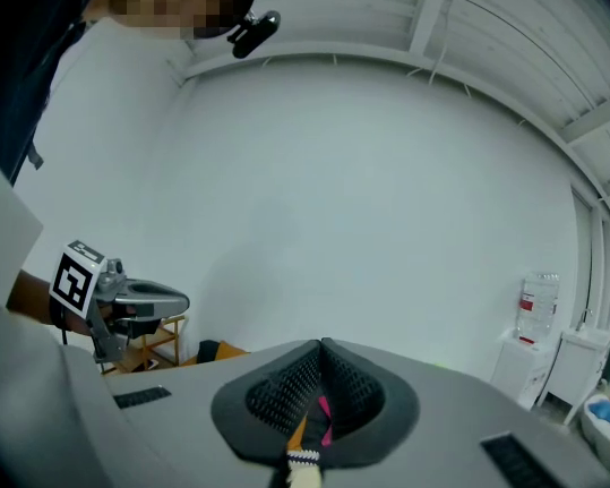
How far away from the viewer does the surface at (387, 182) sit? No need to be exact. 0.91 m.
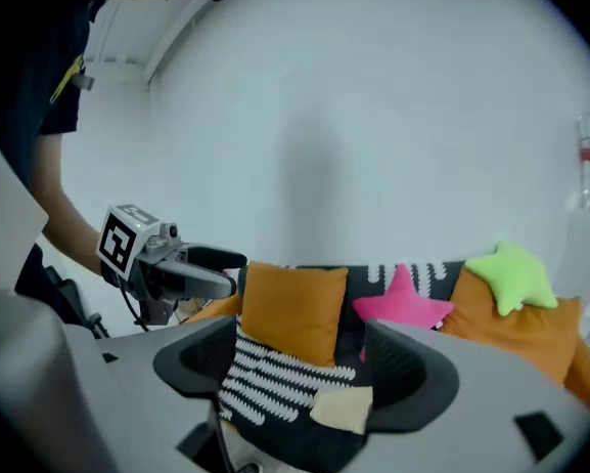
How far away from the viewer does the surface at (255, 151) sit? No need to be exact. 0.76 m.
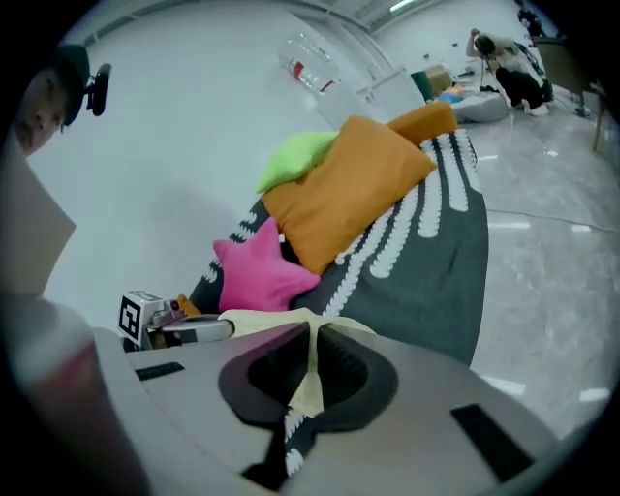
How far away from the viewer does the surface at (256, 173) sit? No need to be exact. 0.65 m.
